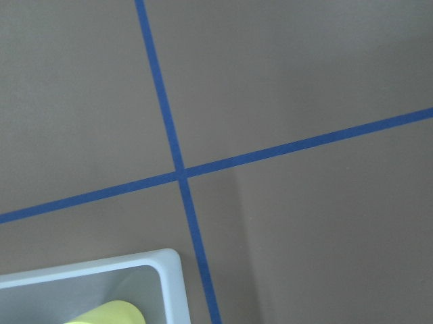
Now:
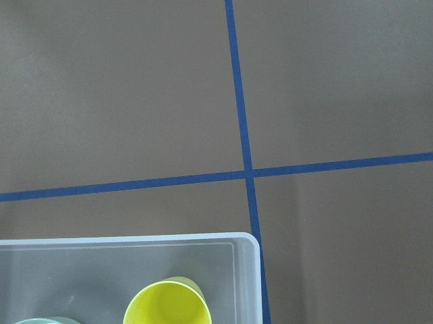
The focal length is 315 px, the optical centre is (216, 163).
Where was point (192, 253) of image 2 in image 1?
[129, 273]
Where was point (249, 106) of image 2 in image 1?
[173, 96]
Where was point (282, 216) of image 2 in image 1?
[224, 217]
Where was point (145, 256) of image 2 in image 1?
[78, 283]
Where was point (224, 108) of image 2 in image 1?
[145, 103]
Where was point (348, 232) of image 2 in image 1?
[302, 225]
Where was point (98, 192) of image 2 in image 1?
[19, 219]
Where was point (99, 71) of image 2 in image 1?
[2, 85]
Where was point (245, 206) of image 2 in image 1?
[182, 212]
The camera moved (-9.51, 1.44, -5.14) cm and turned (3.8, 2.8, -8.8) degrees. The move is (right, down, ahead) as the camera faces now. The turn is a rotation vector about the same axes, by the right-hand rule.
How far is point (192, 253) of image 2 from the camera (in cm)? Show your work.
Match in image 1: (129, 273)
Lens distortion: small
Without the rotation = (129, 273) rotated by (-3.8, -2.8, 8.8) degrees = (92, 282)
Disparity in x = 92 - 192 = -100 px
Pixels from centre = 92 - 216 = -124 px
Depth = (focal length × move right - pixels from centre × move ahead) / disparity = (315 × (-9.51) - (-124) × (-5.14)) / (-100) = (-2995.65 - 637.36) / (-100) = -3633.01 / (-100) = 36.3 cm
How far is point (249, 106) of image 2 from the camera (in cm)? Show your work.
Match in image 1: (173, 96)
Lens distortion: small
Without the rotation = (173, 96) rotated by (-3.8, -2.8, 8.8) degrees = (167, 110)
Disparity in x = 167 - 249 = -82 px
Pixels from centre = 167 - 216 = -49 px
Depth = (focal length × move right - pixels from centre × move ahead) / disparity = (315 × (-9.51) - (-49) × (-5.14)) / (-82) = (-2995.65 - 251.86) / (-82) = -3247.51 / (-82) = 39.6 cm
